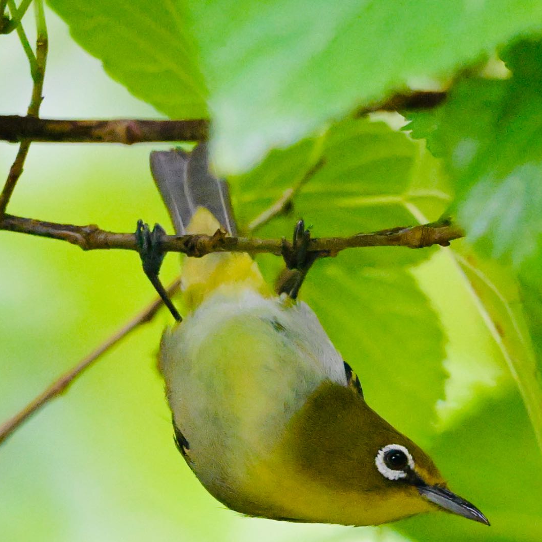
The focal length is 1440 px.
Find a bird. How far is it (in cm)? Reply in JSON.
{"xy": [271, 380], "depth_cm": 38.6}
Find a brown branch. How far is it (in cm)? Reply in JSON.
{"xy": [65, 234], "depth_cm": 28.4}
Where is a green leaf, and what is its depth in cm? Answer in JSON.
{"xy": [528, 388], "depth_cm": 28.9}
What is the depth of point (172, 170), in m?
0.43
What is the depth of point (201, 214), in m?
0.42
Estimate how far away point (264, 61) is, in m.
0.21
